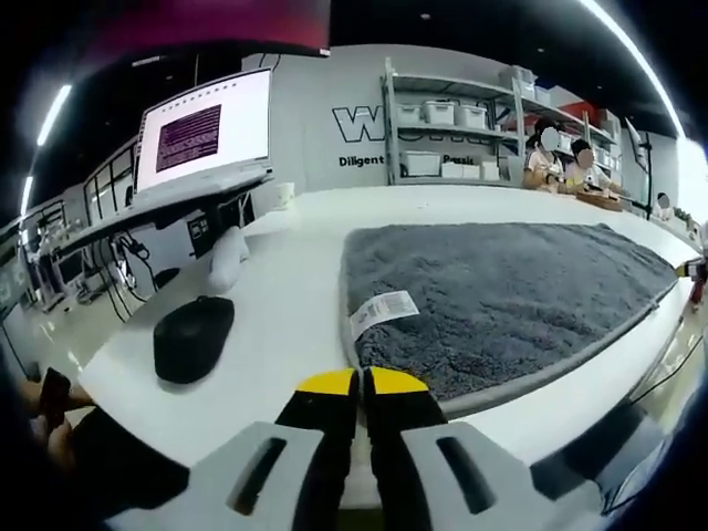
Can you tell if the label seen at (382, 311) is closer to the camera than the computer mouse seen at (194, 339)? No.
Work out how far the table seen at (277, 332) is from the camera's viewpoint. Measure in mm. 174 mm.
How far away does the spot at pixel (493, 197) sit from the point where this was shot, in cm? 72.0 cm.
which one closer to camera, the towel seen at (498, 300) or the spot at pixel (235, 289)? The towel seen at (498, 300).
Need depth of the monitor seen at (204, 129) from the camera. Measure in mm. 336 mm.
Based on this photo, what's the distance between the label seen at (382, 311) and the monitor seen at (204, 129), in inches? 18.9 in.
